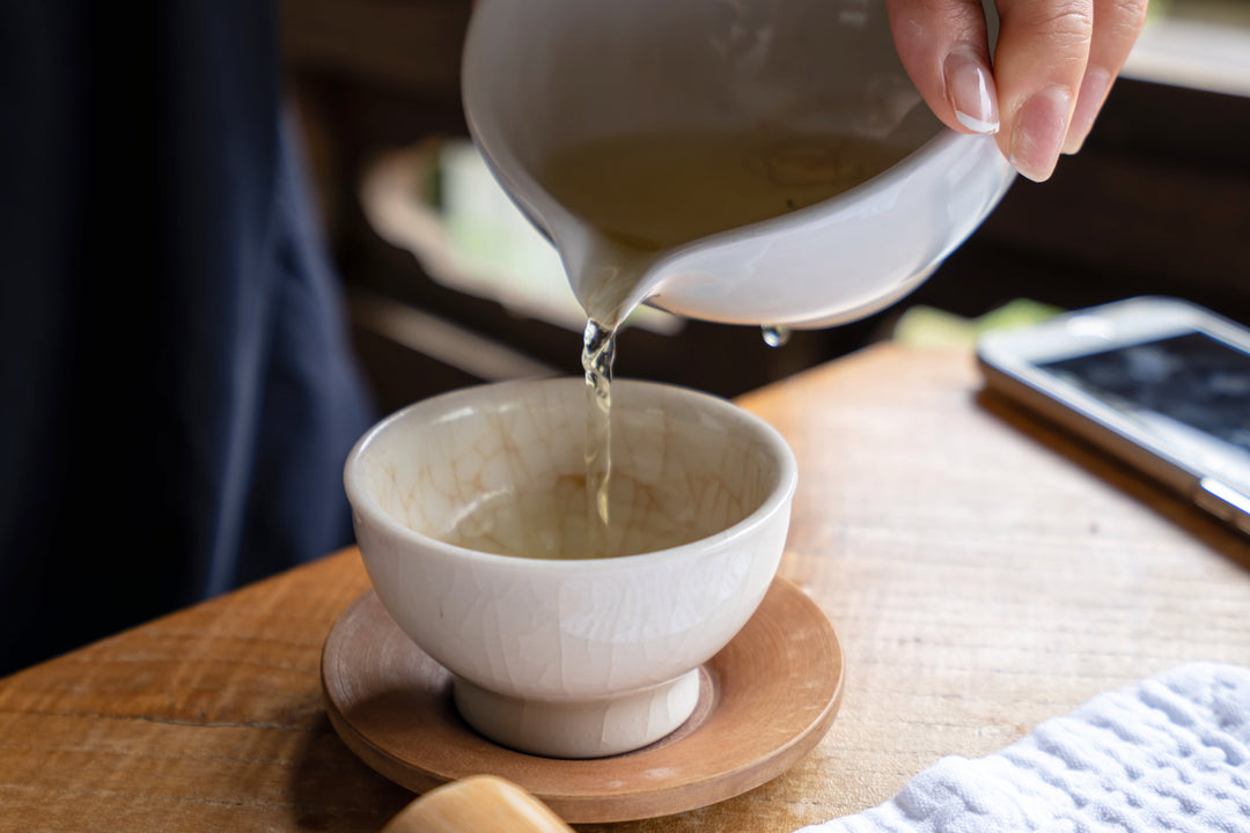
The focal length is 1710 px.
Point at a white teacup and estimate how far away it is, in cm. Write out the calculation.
Pixel: (574, 607)
Opposite edges: (360, 544), (777, 562)
Span in pixels = √((777 − 360)² + (562 − 544)²) = 417 px
Actual span ≈ 6.8 cm
Distance from the camera = focal length × actual span / span in pixels = 1710 × 6.8 / 417 = 27.9 cm
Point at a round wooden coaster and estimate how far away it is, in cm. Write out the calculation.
Pixel: (640, 783)
Opposite edges: (332, 720), (835, 712)
Span in pixels = √((835 − 332)² + (720 − 712)²) = 503 px
Actual span ≈ 8.1 cm
Distance from the camera = focal length × actual span / span in pixels = 1710 × 8.1 / 503 = 27.5 cm
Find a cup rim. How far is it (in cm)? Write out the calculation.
Pixel: (568, 564)
Opposite edges: (344, 485), (798, 477)
Span in pixels = √((798 − 344)² + (485 − 477)²) = 454 px
Actual span ≈ 7.3 cm
Distance from the camera = focal length × actual span / span in pixels = 1710 × 7.3 / 454 = 27.5 cm
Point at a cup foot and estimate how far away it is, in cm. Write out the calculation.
Pixel: (580, 719)
Opposite edges: (465, 721), (692, 710)
Span in pixels = √((692 − 465)² + (721 − 710)²) = 227 px
Actual span ≈ 3.7 cm
Distance from the camera = focal length × actual span / span in pixels = 1710 × 3.7 / 227 = 27.9 cm
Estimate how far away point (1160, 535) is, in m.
0.36
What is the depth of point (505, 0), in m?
0.34
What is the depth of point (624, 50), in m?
0.36
